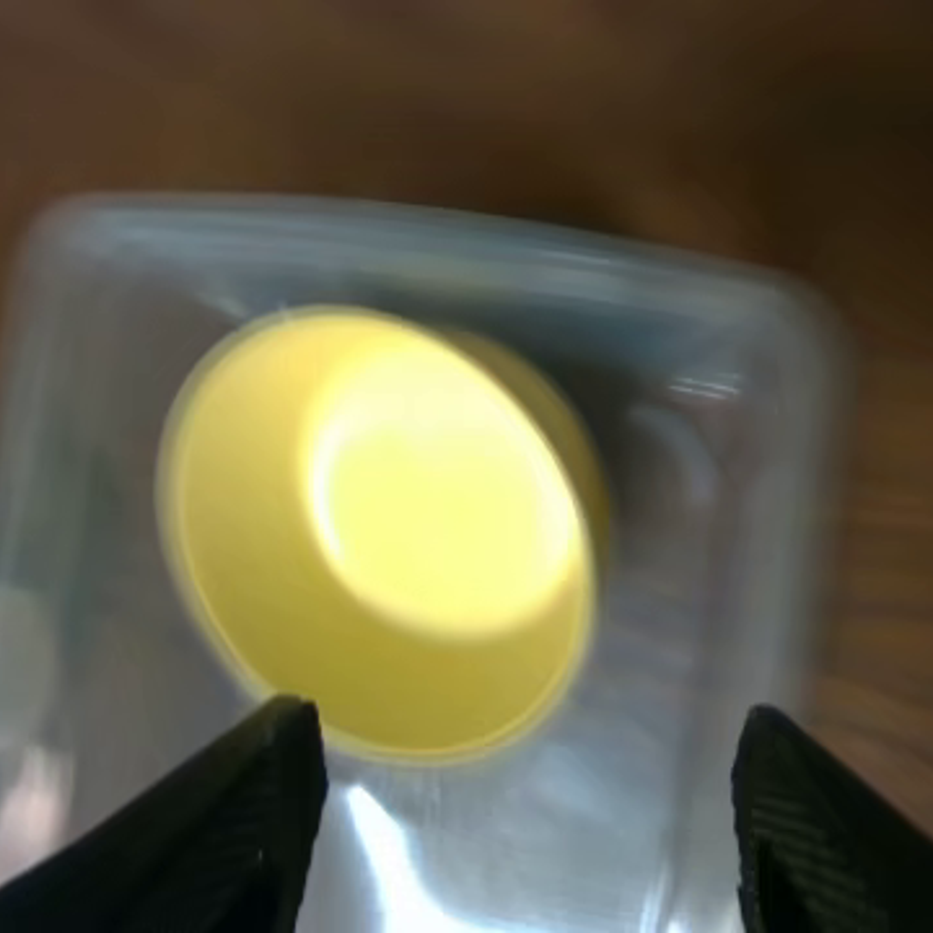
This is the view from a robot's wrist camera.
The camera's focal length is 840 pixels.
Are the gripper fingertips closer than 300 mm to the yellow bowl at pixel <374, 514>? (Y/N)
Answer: Y
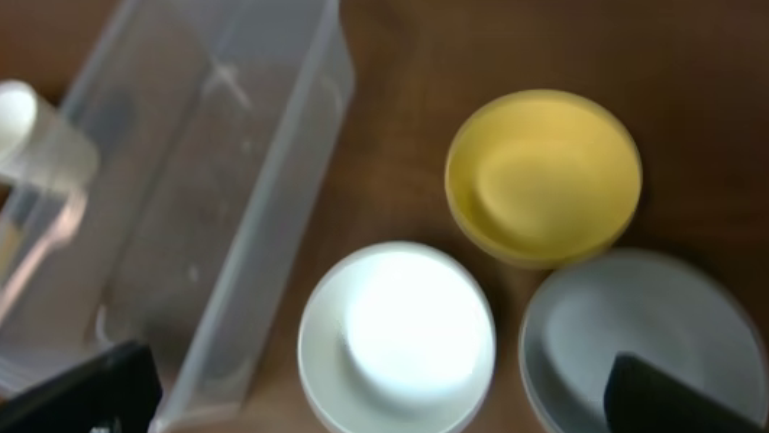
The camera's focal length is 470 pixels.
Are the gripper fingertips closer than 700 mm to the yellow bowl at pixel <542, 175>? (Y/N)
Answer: Y
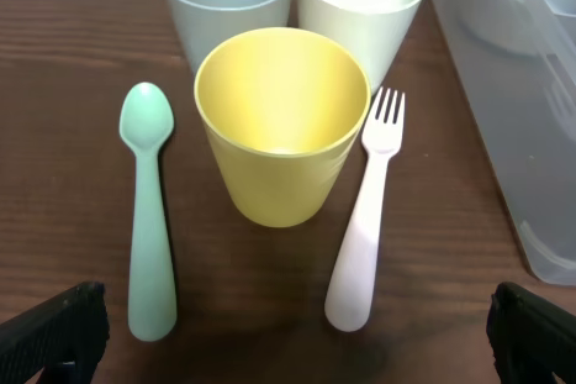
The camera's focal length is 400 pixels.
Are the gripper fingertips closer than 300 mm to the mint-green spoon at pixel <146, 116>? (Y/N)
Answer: Y
